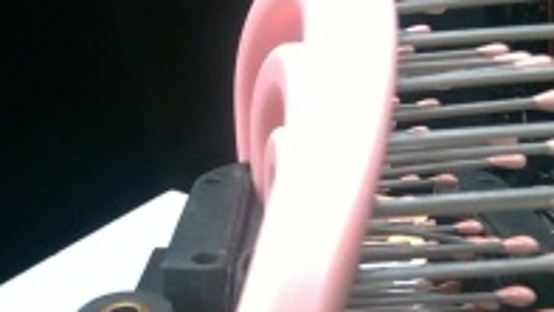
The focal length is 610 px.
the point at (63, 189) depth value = 1.22 m
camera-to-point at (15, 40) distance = 1.10 m
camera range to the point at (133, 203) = 1.34 m
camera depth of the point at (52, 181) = 1.20 m
